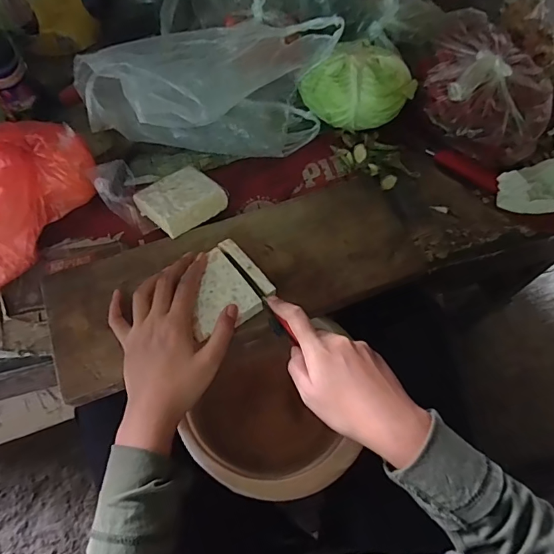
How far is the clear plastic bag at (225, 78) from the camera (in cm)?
57.3
